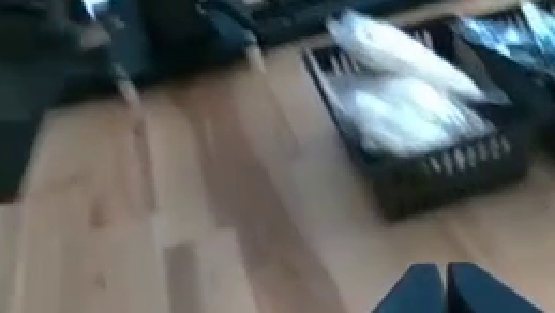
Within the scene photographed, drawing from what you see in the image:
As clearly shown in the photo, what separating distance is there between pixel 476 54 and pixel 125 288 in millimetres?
256

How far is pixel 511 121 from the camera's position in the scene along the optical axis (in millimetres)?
394

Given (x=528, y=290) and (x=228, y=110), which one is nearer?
(x=528, y=290)

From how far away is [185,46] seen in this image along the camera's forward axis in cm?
61.1

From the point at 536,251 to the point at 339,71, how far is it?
0.19m

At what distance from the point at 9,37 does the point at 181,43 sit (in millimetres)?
307

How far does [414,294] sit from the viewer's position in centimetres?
8.8

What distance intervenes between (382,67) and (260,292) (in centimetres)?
14.8

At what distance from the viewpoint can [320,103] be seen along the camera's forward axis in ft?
1.72

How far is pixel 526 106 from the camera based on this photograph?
37.8 centimetres

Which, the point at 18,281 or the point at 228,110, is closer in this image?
the point at 18,281

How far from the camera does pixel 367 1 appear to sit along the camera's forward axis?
2.058ft

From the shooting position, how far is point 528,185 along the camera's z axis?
39.4cm

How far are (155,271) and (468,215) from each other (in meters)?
0.18

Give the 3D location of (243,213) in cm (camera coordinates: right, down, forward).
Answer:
(-1.9, 3.5, 43.7)

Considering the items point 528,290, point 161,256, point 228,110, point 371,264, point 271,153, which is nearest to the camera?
point 528,290

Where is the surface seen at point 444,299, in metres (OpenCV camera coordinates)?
(0.022, 0.018, 0.088)

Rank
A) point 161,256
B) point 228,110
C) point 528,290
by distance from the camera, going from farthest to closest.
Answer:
1. point 228,110
2. point 161,256
3. point 528,290

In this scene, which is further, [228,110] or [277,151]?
[228,110]

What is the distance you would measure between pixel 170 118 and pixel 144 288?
184mm

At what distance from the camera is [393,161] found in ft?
1.18

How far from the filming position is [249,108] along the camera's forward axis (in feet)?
1.78

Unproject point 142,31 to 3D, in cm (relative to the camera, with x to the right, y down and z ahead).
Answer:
(-11.3, -10.8, 62.7)
